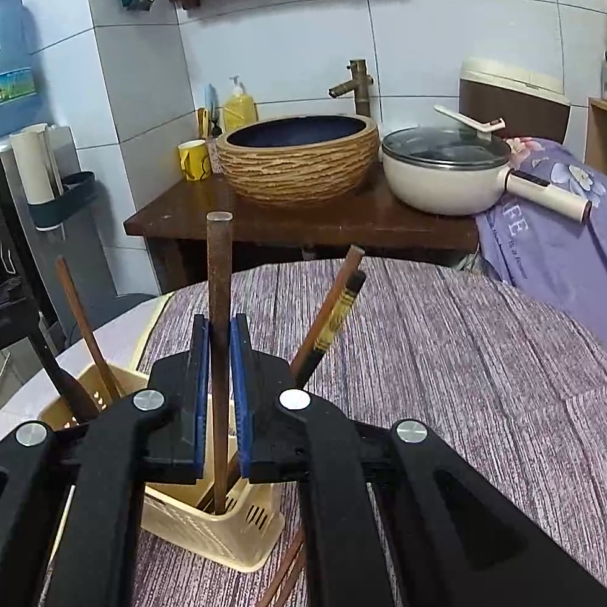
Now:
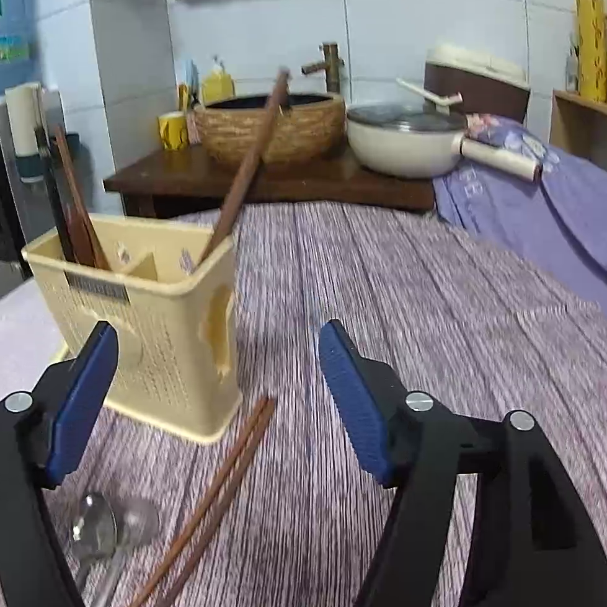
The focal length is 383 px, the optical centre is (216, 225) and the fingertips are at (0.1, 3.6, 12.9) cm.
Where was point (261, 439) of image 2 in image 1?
[303, 568]
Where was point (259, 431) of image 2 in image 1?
[301, 559]
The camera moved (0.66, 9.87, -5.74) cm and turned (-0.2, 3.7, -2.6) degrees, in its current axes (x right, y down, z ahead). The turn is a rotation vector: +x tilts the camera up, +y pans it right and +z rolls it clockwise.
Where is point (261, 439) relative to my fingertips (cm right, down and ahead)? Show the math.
Match in image 1: (303, 568)
Lens distortion: too large to triangulate
Depth by eye ≈ 26.1 cm
Right of the camera ≈ 3.5 cm
Down from the camera ≈ 16.6 cm
Offset = (right, down, depth) - fingertips = (3.5, 16.6, 26.1) - (0.1, 3.6, 12.9) = (3.4, 13.0, 13.2) cm
Between the fingers? no
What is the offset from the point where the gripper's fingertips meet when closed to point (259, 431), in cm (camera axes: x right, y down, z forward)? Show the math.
Match in image 1: (301, 559)
Lens distortion: too large to triangulate
Depth by eye ≈ 26.7 cm
Right of the camera ≈ 3.4 cm
Down from the camera ≈ 16.1 cm
Offset = (right, down, depth) - fingertips = (3.4, 16.1, 26.7) - (0.1, 3.6, 12.9) = (3.3, 12.5, 13.8) cm
Between the fingers? no
